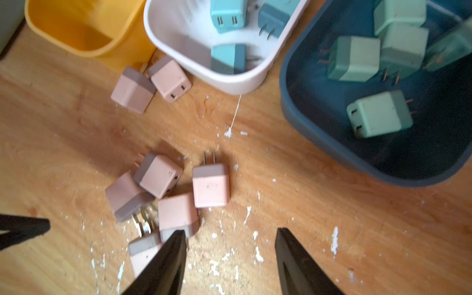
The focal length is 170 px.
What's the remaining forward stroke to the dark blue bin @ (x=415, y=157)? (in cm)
8.0 cm

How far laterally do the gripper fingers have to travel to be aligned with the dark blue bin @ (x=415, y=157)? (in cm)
18.2 cm right

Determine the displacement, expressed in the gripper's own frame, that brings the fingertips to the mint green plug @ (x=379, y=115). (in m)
0.157 m right / 0.035 m up / 0.109 m forward

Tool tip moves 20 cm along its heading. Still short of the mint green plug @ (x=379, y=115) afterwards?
no

